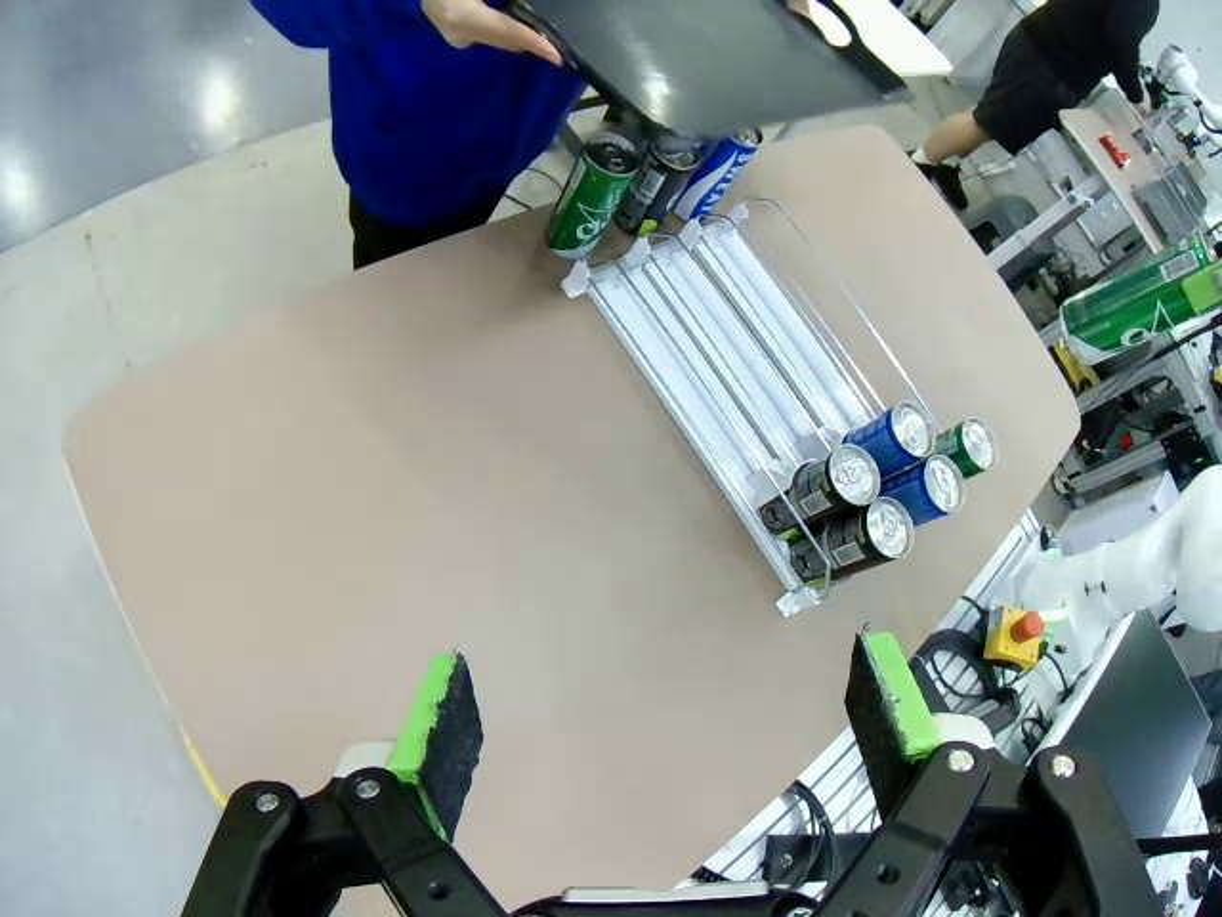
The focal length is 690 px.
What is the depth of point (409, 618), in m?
0.502
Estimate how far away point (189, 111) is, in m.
1.519
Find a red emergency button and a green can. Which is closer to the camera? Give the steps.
Red emergency button: pixel (1028, 629), depth ≈ 79.4 cm
Green can: pixel (604, 170), depth ≈ 55.0 cm
Compare the depths: 55.0 < 79.4
Closer to the camera: green can
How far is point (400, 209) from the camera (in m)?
0.750
